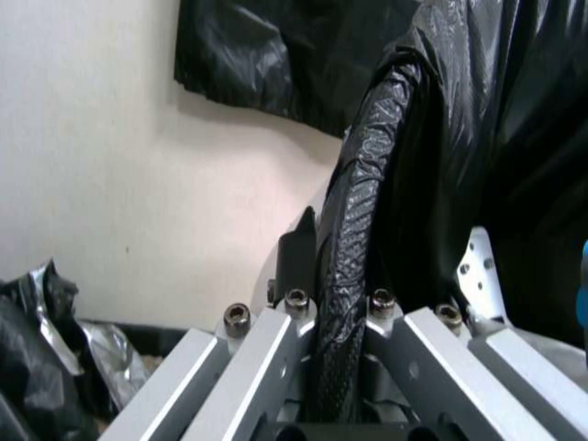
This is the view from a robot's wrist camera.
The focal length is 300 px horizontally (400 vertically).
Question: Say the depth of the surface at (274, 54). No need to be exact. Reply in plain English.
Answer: Estimated at 41 cm.

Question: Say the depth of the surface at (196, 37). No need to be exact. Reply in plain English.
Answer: Estimated at 37 cm.

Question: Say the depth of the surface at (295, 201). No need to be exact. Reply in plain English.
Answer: Estimated at 52 cm.

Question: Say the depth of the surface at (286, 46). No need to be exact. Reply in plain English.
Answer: Estimated at 41 cm.

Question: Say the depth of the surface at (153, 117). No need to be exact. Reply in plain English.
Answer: Estimated at 43 cm.

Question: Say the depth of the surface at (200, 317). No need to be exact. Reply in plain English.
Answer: Estimated at 56 cm.

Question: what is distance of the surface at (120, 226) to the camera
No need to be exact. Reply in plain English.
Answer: Its depth is about 48 cm.

